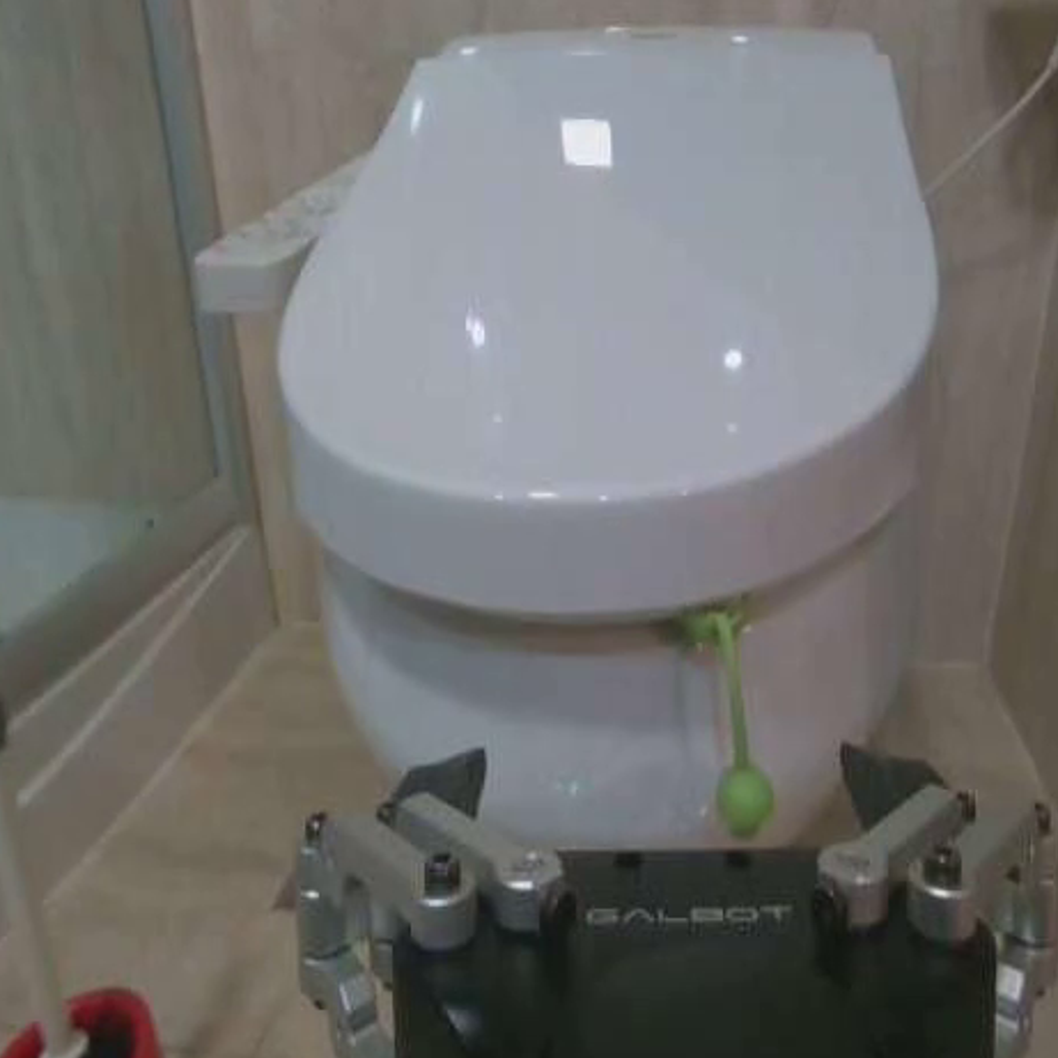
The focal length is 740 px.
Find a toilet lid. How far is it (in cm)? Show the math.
Location: (613, 308)
Edge pixels: (285, 323), (932, 323)
Apparent span = 932 - 285 = 647 px
Real span ≈ 30.9 cm
Distance = focal length · real span / apparent span = 740 · 30.9 / 647 = 35.3 cm
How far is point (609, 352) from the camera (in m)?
0.31
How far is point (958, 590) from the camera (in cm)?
93.9
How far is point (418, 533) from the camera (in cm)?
25.3
